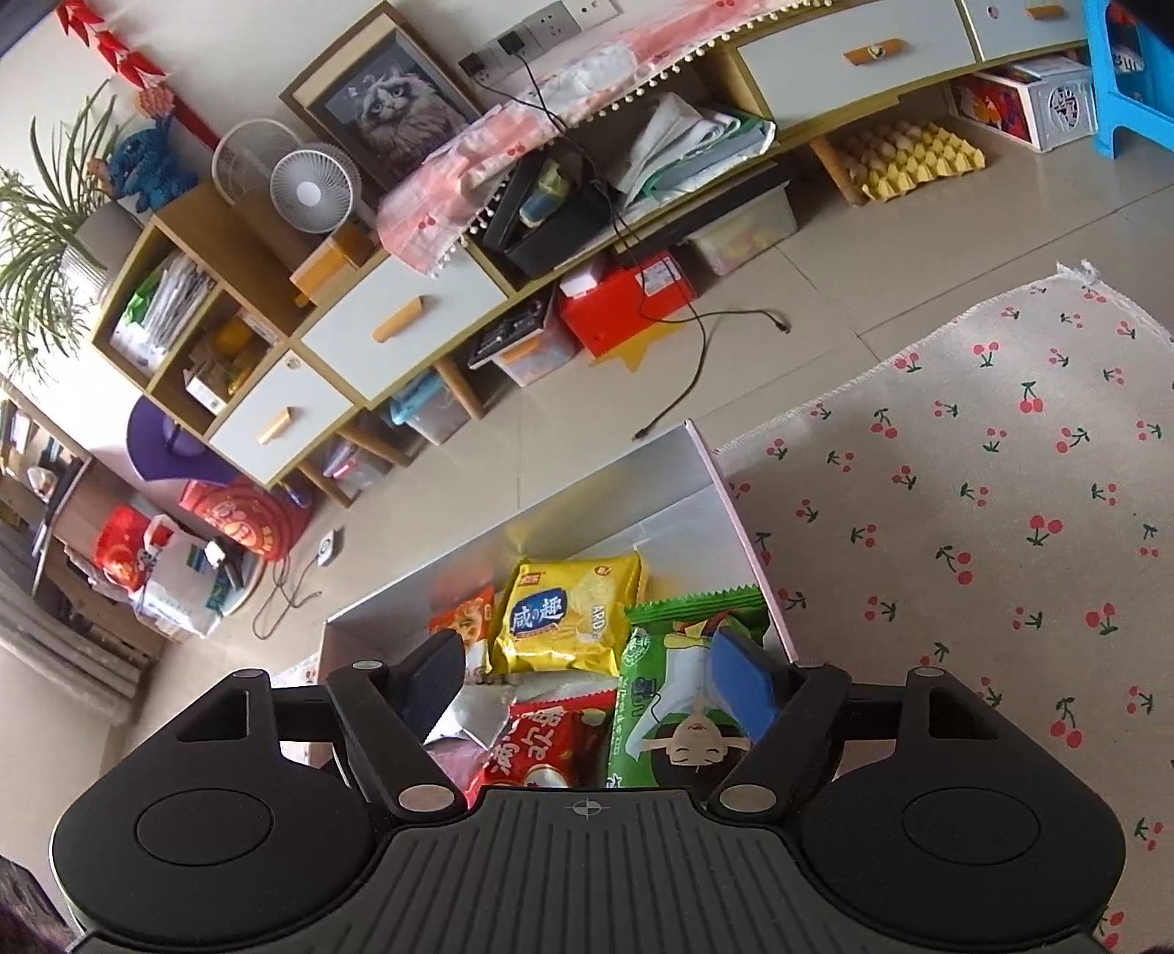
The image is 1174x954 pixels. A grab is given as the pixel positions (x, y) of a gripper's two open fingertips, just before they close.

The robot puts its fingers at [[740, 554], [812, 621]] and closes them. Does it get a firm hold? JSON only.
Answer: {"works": false, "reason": "finger_hits_object"}

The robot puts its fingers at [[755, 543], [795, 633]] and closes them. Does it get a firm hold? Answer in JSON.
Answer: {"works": false, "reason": "too_narrow"}

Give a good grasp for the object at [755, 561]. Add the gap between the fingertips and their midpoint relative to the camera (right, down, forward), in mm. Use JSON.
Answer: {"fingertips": [[723, 610], [825, 560]], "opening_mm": 45, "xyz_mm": [73, 32, 206]}

